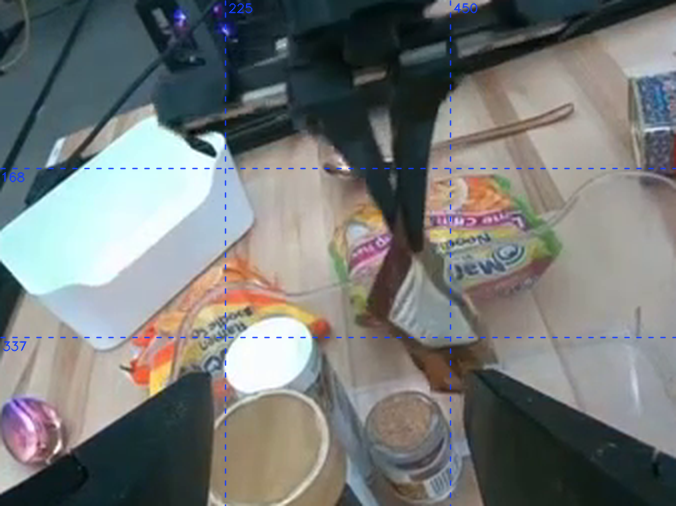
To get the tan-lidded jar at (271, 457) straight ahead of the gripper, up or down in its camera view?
down

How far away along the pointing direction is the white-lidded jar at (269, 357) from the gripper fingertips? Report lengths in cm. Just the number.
17.8

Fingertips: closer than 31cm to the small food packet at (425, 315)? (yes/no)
yes

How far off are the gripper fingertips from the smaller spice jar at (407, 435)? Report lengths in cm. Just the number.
21.1

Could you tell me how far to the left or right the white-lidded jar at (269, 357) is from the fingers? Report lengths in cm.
2.1 to the left

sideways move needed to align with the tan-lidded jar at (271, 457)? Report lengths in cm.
1.8 to the left

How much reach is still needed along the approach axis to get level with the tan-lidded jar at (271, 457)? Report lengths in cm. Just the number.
12.6

